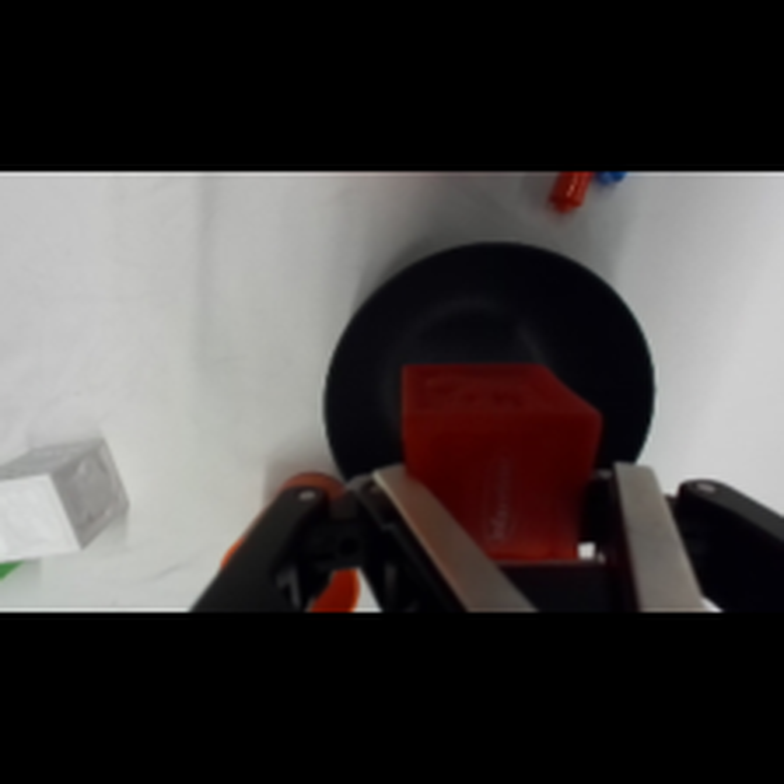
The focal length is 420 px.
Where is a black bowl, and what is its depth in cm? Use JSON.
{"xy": [358, 376], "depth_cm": 25.2}
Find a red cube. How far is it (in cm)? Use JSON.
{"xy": [495, 460], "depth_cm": 11.5}
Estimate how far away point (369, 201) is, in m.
0.254
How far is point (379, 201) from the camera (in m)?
0.254
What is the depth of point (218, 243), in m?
0.261
